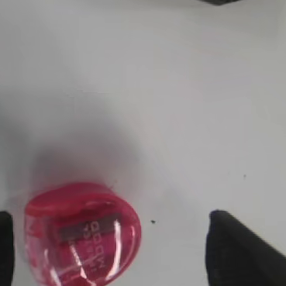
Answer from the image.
Is the pink sharpener at pixel (82, 239) inside 4 centimeters of the manipulator's finger tips? (Y/N)
=> Y
